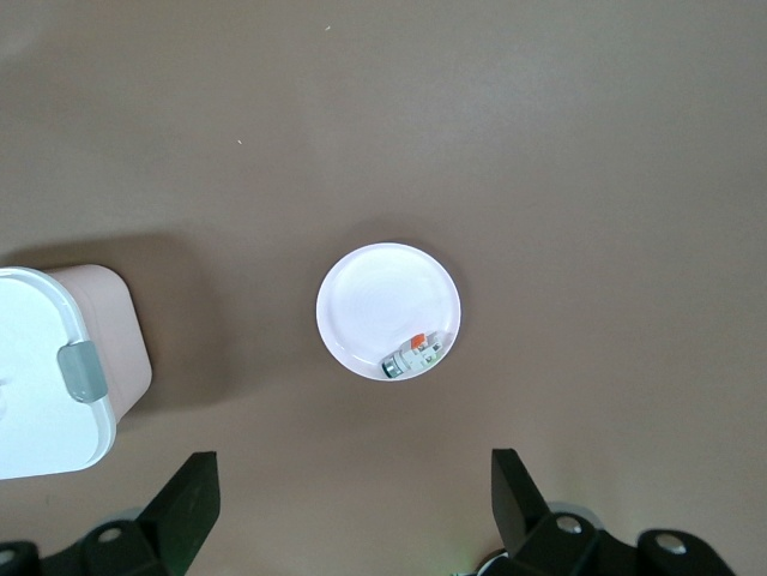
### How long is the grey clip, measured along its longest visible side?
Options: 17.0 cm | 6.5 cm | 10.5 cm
6.5 cm

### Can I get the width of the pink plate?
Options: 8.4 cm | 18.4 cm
18.4 cm

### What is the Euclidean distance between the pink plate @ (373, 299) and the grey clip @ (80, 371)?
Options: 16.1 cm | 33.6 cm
33.6 cm

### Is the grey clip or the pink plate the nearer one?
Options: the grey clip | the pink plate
the grey clip

